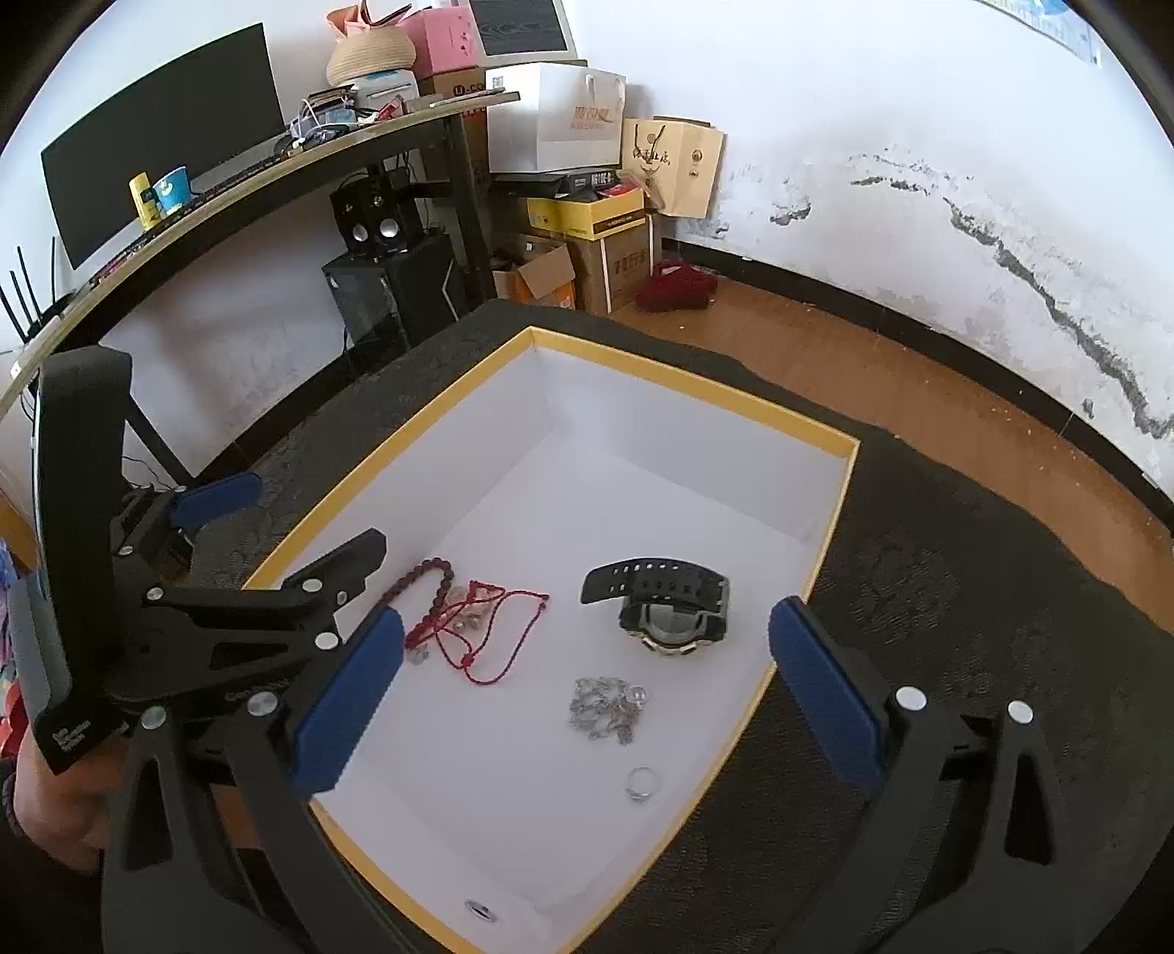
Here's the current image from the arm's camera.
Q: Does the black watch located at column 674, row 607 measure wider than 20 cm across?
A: Nope.
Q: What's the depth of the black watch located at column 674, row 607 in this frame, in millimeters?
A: 231 mm.
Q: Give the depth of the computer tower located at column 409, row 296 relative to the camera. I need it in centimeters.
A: 93.0 cm.
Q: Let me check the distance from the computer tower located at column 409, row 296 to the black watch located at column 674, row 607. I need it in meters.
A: 0.979 m.
